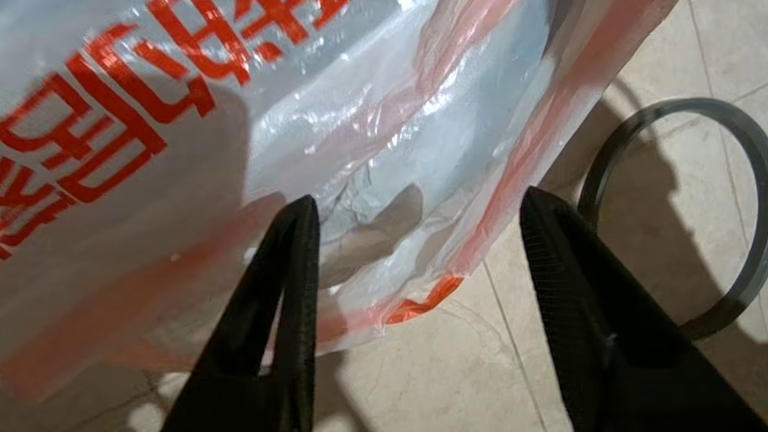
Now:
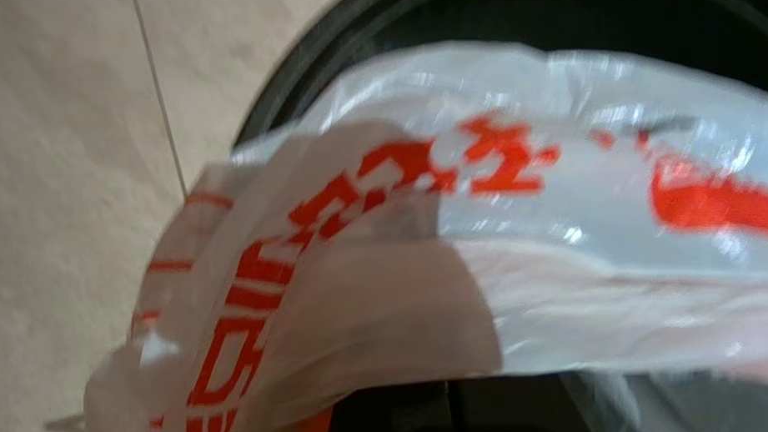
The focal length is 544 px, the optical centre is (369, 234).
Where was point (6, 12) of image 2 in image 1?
out of view
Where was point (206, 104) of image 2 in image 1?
out of view
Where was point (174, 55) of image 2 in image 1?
out of view
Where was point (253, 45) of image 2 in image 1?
out of view
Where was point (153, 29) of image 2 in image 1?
out of view
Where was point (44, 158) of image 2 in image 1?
out of view
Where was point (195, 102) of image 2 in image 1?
out of view
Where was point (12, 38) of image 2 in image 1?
out of view
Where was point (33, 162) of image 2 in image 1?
out of view
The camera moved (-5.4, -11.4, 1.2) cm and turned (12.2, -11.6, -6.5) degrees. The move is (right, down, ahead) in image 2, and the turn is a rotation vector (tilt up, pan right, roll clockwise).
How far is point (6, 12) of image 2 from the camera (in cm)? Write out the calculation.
Same point in image 1: out of view, so can't triangulate
Estimated depth ≈ 42.3 cm
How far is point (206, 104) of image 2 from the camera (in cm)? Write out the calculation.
Same point in image 1: out of view, so can't triangulate
Estimated depth ≈ 43.5 cm
